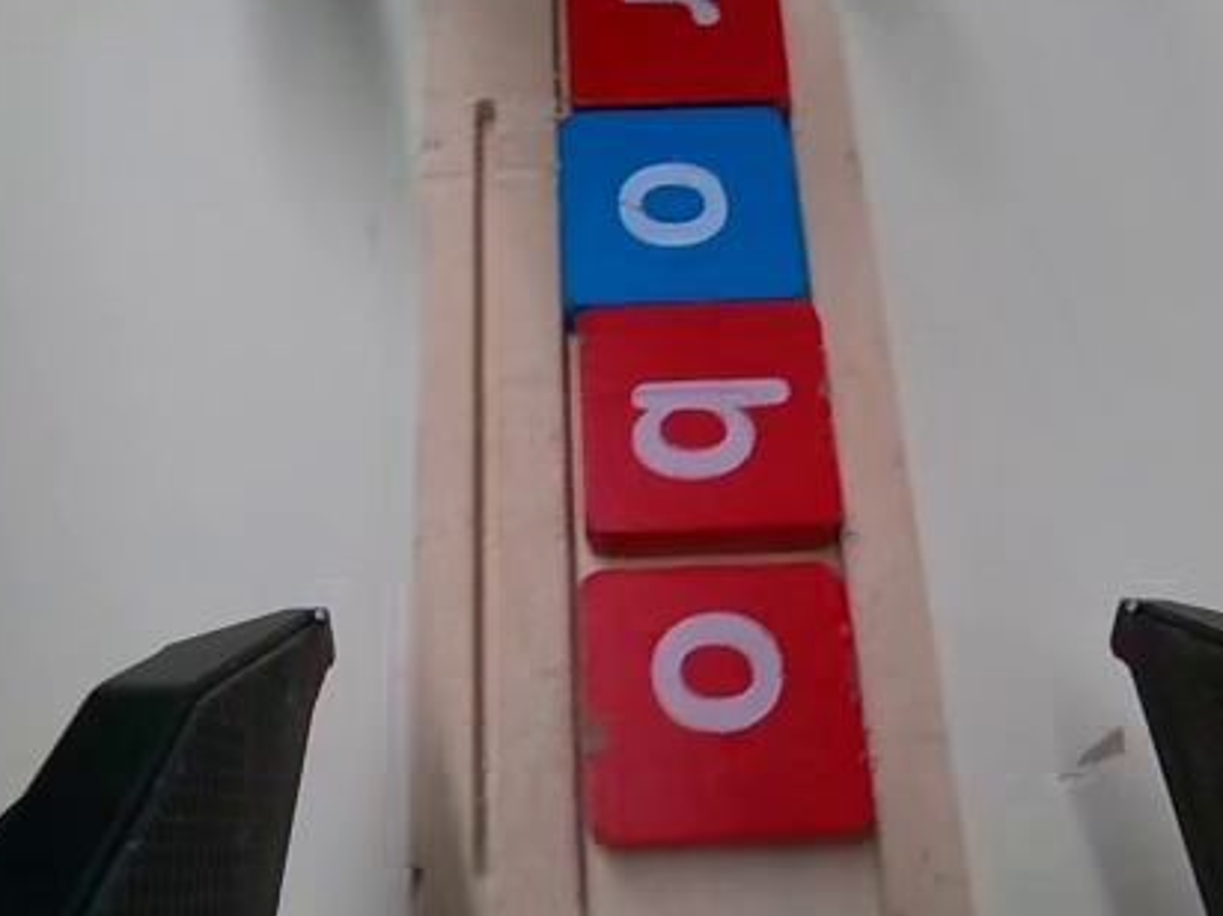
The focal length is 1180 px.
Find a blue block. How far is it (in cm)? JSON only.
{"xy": [673, 194], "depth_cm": 13.7}
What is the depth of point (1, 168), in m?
0.150
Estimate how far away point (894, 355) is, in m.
0.143
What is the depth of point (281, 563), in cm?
13.2
